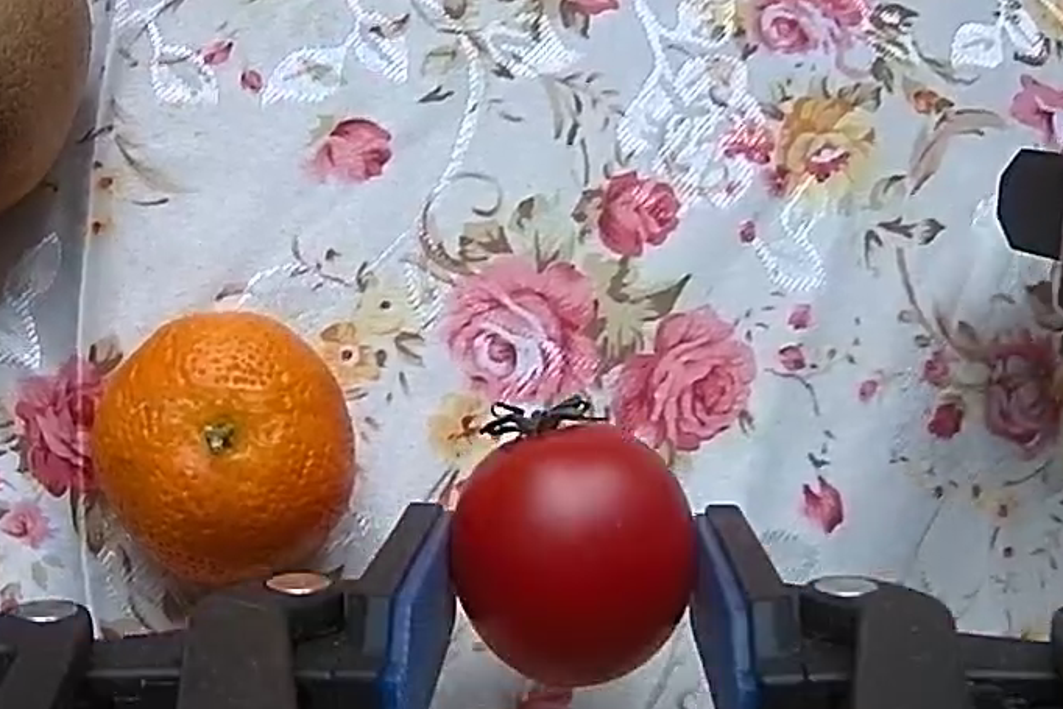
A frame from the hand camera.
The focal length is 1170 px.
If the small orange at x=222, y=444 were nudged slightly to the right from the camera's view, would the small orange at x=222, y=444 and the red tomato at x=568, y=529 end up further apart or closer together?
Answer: closer together
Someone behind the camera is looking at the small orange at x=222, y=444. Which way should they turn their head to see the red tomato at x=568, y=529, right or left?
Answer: right
